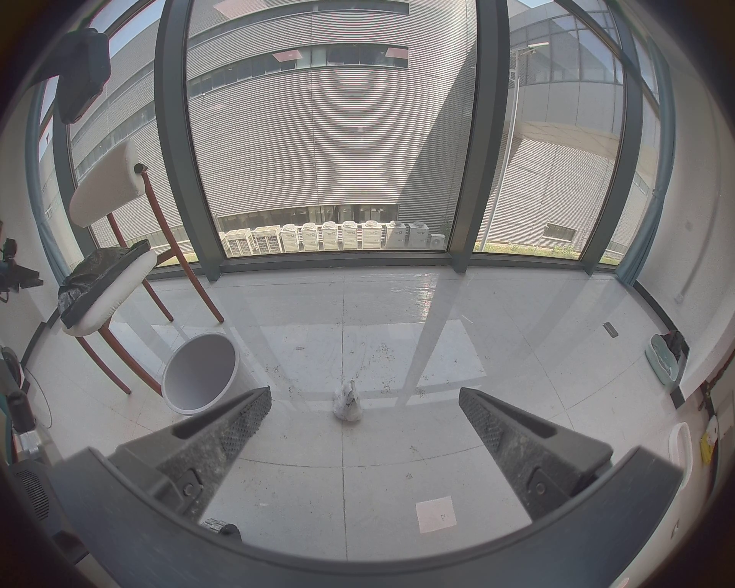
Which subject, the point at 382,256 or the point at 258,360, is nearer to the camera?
the point at 258,360

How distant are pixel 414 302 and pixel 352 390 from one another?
50.7 cm

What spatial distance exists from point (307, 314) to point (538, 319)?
111.2 cm

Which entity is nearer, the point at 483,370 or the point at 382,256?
the point at 483,370

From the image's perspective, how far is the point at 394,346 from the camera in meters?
0.709

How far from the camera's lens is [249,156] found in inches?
29.32

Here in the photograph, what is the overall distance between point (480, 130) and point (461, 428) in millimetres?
1176

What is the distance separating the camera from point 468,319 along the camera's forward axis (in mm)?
798

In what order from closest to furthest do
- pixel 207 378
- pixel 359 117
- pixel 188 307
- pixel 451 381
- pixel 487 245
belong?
pixel 207 378
pixel 451 381
pixel 359 117
pixel 188 307
pixel 487 245

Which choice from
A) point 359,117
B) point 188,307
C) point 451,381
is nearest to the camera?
point 451,381

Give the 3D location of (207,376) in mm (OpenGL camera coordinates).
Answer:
(-476, -243, -476)

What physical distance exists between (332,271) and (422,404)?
0.775 m

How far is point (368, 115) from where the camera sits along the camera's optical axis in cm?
68.1

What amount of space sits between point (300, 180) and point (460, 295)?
96.5 cm

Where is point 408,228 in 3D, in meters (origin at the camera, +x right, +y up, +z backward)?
(0.243, 0.375, -1.052)

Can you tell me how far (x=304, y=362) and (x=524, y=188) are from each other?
1461 millimetres

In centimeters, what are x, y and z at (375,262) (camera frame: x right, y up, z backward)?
(6.1, 18.9, -108.4)

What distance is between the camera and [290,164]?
801 millimetres

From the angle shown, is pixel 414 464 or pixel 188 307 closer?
pixel 414 464

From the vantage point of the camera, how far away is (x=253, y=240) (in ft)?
3.396

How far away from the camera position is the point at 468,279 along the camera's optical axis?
1.016m

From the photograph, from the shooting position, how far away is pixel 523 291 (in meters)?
0.941

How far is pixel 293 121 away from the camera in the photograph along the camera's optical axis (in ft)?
2.202
